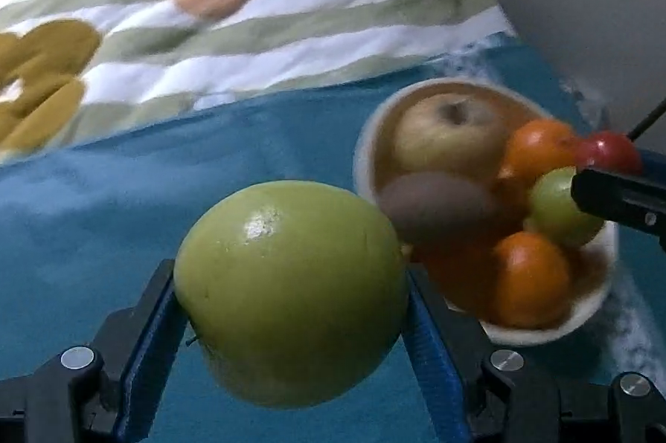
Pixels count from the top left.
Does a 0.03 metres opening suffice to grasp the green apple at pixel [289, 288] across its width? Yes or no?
No.
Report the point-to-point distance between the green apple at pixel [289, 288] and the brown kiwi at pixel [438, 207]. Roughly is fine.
About 0.16 metres.
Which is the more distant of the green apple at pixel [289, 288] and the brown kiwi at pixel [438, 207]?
The brown kiwi.
